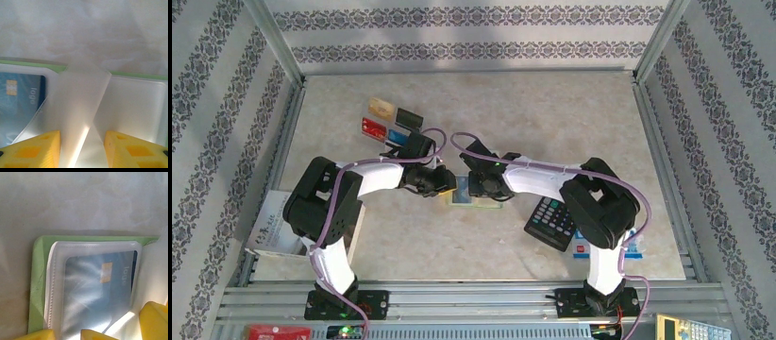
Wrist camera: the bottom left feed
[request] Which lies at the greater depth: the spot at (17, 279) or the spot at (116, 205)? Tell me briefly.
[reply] the spot at (116, 205)
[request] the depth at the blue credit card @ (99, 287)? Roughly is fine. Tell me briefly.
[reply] It's about 4in away.
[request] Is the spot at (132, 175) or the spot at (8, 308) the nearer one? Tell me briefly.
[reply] The spot at (8, 308) is closest.
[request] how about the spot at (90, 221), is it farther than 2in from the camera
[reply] yes
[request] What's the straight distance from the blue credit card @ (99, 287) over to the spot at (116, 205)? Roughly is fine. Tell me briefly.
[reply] They're about 2in apart.
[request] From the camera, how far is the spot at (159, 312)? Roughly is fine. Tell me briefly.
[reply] It's about 5in away.
